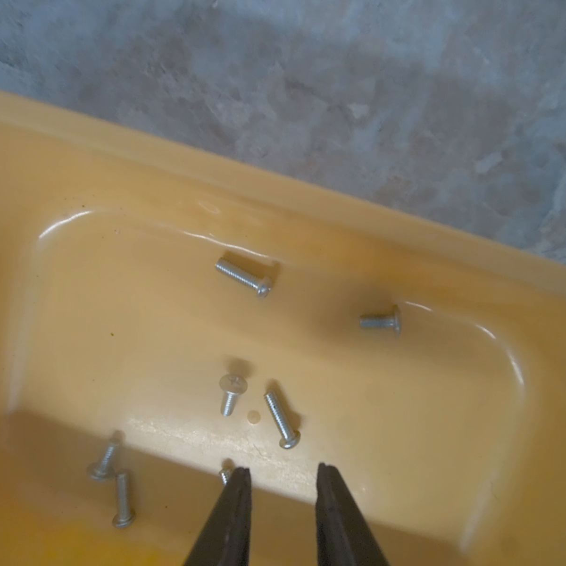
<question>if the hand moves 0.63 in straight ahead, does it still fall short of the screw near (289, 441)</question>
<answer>yes</answer>
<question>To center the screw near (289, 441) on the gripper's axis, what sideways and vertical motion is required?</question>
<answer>right 0.1 in / down 1.0 in</answer>
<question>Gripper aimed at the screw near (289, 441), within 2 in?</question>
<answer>yes</answer>
